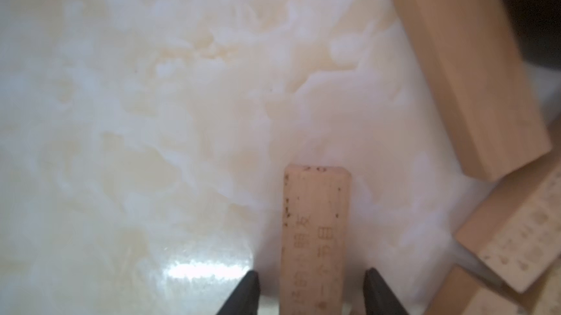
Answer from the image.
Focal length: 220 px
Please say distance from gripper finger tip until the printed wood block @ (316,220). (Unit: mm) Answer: About 36 mm.
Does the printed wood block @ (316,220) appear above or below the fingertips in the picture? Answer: Above.
